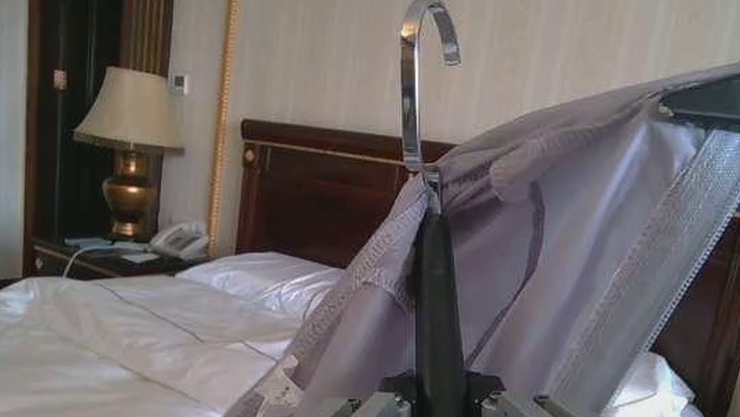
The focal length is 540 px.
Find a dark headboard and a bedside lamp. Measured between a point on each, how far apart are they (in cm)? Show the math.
Dark headboard: at (318, 187), depth ≈ 215.9 cm
Bedside lamp: at (128, 119), depth ≈ 222.5 cm
Difference in the image plane ≈ 85.1 cm
Depth difference = 222.5 - 215.9 = 6.6 cm
Straight-line distance = sqrt(difference in the image plane^2 + depth difference^2) = sqrt(85.1^2 + 6.6^2) = 85.4 cm
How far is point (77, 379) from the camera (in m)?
1.06
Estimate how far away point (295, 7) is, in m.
2.19
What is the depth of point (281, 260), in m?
2.07
